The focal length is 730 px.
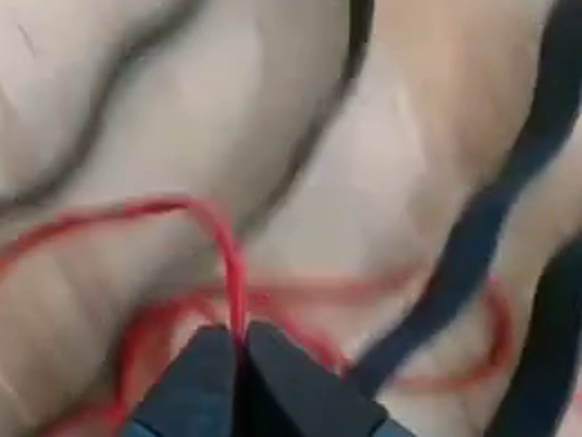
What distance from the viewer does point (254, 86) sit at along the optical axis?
6.39 inches

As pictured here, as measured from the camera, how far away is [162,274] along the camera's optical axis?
0.513 ft

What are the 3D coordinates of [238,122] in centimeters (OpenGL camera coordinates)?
(-1.2, 2.1, -16.1)

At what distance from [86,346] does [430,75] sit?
0.097 m

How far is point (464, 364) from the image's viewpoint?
169 mm

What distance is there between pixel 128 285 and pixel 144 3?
0.206ft

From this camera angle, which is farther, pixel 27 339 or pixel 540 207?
pixel 540 207

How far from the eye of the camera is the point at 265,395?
8.2cm

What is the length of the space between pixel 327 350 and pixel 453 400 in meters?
0.030

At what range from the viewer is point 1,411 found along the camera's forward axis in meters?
0.147

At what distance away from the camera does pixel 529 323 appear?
0.172 metres

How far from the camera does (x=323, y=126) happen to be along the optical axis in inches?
6.50

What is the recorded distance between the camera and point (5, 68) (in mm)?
153

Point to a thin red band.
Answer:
(236, 279)

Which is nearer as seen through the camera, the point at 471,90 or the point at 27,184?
the point at 27,184

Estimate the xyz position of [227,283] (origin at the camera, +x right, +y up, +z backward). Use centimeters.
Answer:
(-1.4, -1.4, -15.8)
